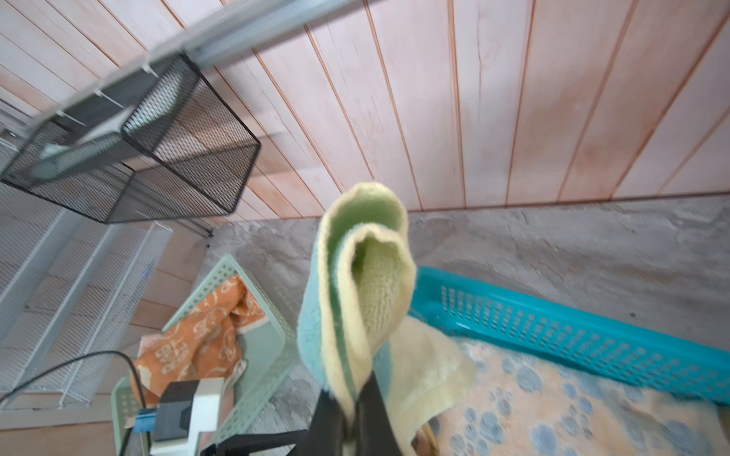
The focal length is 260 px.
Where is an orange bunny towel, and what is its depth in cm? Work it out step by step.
Pixel: (196, 350)
Edge pixels: (178, 322), (226, 378)
Size in the image = sqrt((226 - 178)^2 + (378 - 322)^2) = 74 px
Physical size: about 14.2 cm
Depth = focal length * physical size / size in the image = 260 * 14.2 / 74 = 49.9 cm
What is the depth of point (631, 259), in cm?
33.5
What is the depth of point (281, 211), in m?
0.62
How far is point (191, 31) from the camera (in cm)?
27.0
